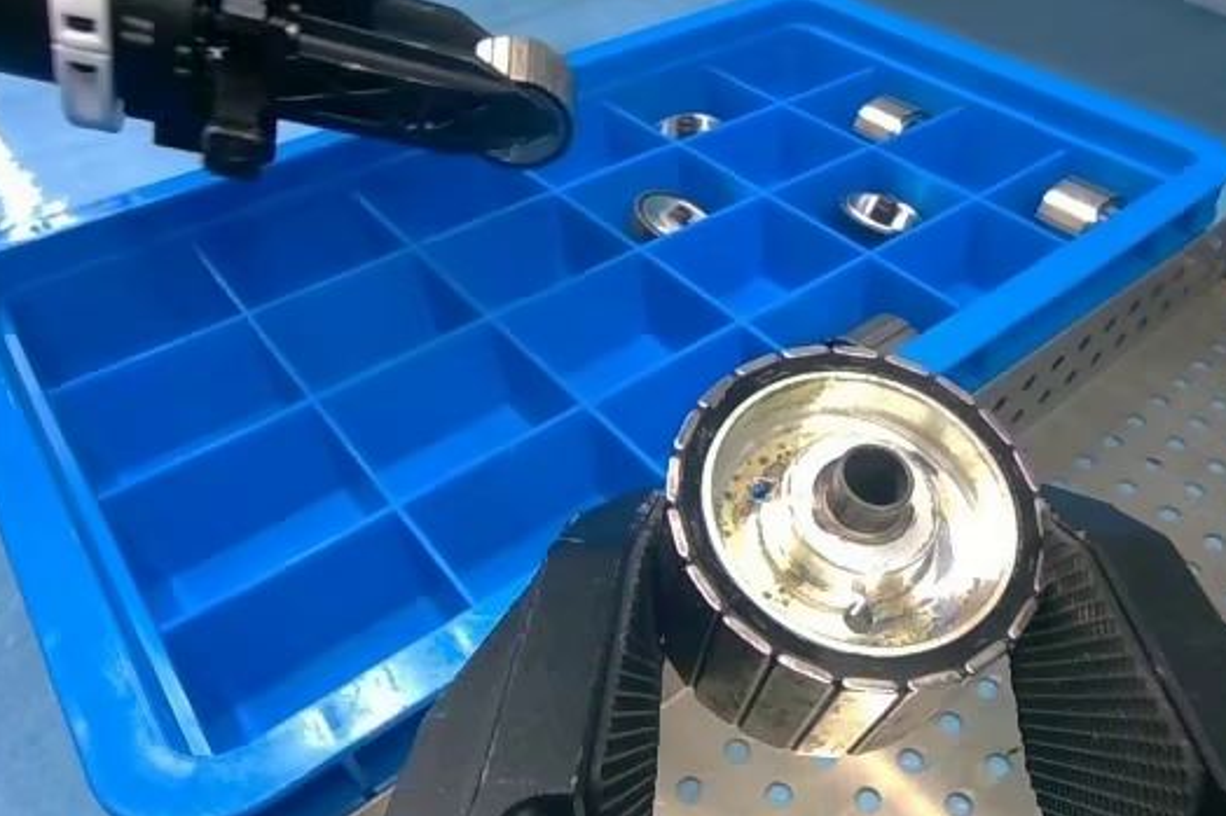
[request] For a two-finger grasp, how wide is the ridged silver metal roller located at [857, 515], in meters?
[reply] Somewhere near 0.034 m.
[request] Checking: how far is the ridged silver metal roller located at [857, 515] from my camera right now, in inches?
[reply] Estimated at 3.3 in.
